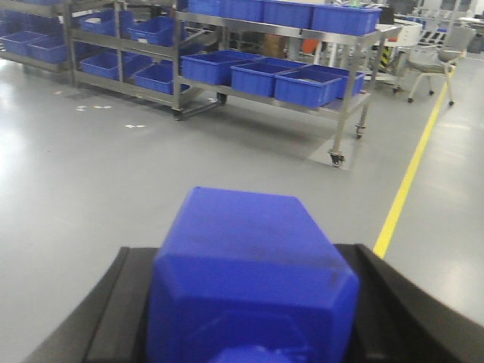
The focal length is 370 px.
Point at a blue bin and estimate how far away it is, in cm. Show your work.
Pixel: (251, 283)
Endpoints: (153, 273), (357, 286)
Size in pixels = sqrt((357 - 153)**2 + (286 - 273)**2) = 204 px
Actual size ~ 4.2 cm
Depth = focal length * actual size / size in pixels = 370 * 4.2 / 204 = 7.6 cm
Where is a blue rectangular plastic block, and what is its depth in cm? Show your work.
Pixel: (310, 88)
Endpoints: (276, 83), (337, 93)
Size in pixels = sqrt((337 - 276)**2 + (93 - 83)**2) = 62 px
Actual size ~ 45.2 cm
Depth = focal length * actual size / size in pixels = 370 * 45.2 / 62 = 269.7 cm
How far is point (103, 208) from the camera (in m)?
1.924
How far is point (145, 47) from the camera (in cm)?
319.5
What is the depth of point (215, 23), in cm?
273.2
